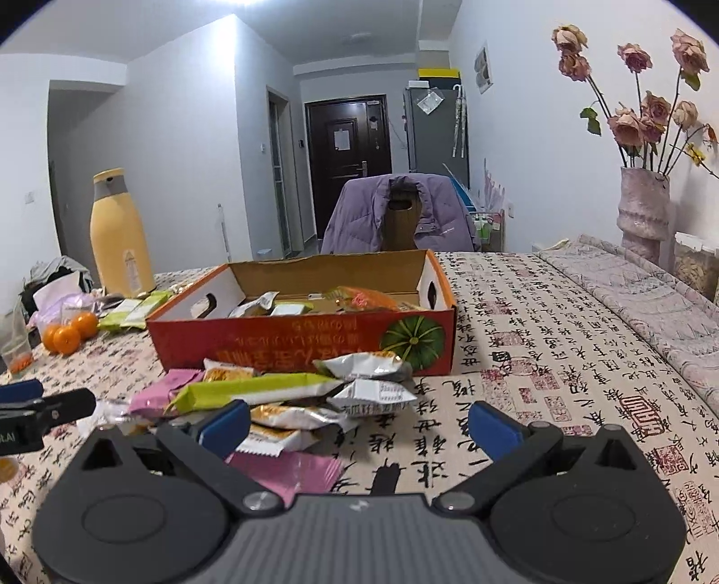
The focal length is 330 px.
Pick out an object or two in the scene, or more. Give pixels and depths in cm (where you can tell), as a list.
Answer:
- pink packet (160, 395): 24.7 cm
- open orange cardboard box (288, 346): 30.9 cm
- green bar (256, 389): 23.6 cm
- flower vase (643, 211)

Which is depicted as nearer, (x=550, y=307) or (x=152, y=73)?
(x=550, y=307)

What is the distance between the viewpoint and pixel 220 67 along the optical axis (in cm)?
207.8

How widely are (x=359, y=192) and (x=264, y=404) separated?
3.823ft

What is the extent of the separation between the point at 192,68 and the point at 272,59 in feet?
3.91

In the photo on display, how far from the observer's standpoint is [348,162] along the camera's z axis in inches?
172.80

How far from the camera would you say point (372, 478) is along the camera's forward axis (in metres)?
0.21

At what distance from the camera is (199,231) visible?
8.992ft

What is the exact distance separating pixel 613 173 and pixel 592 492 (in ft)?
3.59

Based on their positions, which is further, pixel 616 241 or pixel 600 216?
pixel 600 216

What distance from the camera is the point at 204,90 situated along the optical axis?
2.17 metres

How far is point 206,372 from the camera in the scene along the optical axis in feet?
0.93

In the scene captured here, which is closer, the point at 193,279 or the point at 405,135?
the point at 193,279

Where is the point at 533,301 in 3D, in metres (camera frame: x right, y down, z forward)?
(0.261, -0.035, 0.459)

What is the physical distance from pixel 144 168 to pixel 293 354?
3.33 metres

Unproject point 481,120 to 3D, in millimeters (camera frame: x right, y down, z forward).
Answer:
(920, -1561, 2091)

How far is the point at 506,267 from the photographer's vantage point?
62.1 cm

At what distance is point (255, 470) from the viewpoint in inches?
7.66
